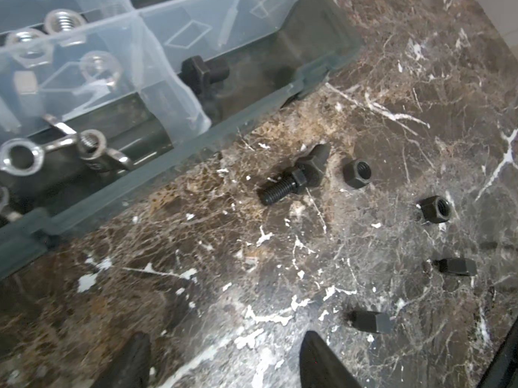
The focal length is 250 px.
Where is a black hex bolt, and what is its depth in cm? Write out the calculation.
Pixel: (436, 210)
Endpoints: (423, 215), (450, 204)
Apparent span = √((450 - 423)² + (215 - 204)²) = 29 px
True span ≈ 2.6 cm
Depth = focal length · true span / apparent span = 250 · 2.6 / 29 = 22.4 cm
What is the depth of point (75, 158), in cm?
15.1
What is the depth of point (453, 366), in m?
0.202
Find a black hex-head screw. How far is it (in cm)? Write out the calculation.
Pixel: (356, 171)
Endpoints: (344, 180), (370, 167)
Apparent span = √((370 - 344)² + (180 - 167)²) = 29 px
True span ≈ 2.4 cm
Depth = focal length · true span / apparent span = 250 · 2.4 / 29 = 20.7 cm
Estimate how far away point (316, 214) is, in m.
0.197
